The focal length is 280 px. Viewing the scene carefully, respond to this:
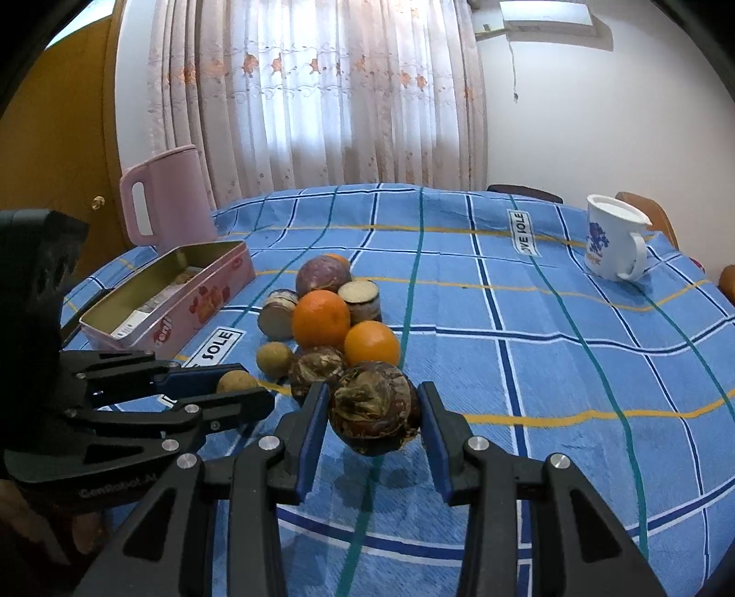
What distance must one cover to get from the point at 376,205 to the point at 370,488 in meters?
0.417

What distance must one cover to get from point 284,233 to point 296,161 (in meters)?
0.973

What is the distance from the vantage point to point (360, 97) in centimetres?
117.6

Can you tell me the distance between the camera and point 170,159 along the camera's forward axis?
35.9cm

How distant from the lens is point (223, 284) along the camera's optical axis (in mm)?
274

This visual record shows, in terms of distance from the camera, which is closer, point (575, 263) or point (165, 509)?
point (165, 509)

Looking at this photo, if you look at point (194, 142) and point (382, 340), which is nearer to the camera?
point (382, 340)

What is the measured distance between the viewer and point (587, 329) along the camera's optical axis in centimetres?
19.7

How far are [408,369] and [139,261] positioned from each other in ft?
1.944

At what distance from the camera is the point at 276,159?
1.081 m

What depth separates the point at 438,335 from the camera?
0.213 metres

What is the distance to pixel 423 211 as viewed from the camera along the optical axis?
1.358ft

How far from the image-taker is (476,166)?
2039 millimetres

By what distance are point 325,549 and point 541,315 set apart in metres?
0.237

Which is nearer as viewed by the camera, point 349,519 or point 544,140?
point 349,519

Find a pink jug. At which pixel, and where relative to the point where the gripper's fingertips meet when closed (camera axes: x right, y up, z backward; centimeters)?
[166,198], offset (-38.4, 25.8, -26.2)

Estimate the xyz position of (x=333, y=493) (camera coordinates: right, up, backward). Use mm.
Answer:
(-18, -87, -118)

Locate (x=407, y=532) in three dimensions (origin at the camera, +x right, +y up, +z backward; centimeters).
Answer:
(1.7, -9.7, -9.9)
